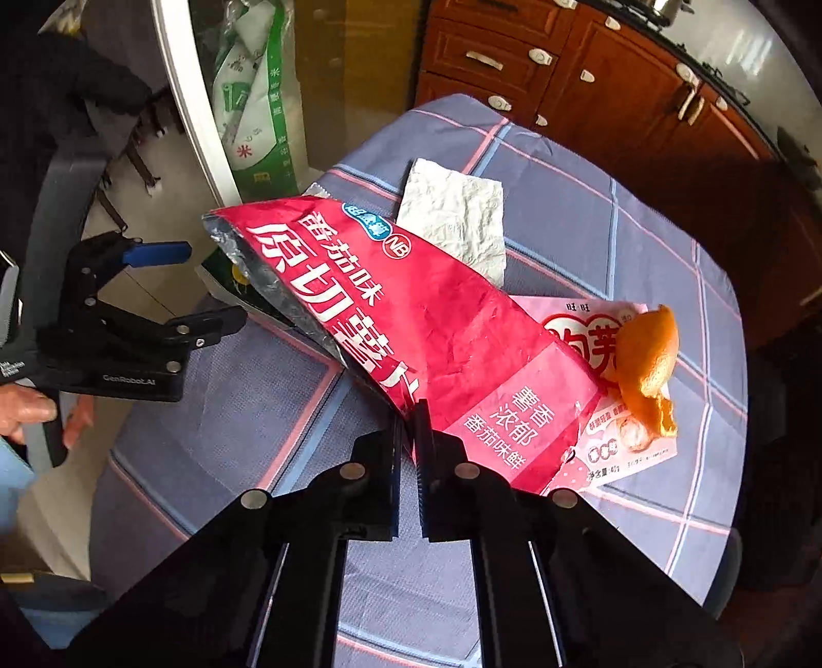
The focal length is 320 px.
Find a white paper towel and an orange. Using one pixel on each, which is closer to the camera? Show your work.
White paper towel: at (446, 207), depth ~ 24.2 cm
Orange: at (646, 339), depth ~ 13.4 cm
Compare the depths: 13.4 < 24.2
Closer: orange
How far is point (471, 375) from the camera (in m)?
0.138
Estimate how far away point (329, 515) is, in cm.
6.2
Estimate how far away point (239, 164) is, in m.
0.670
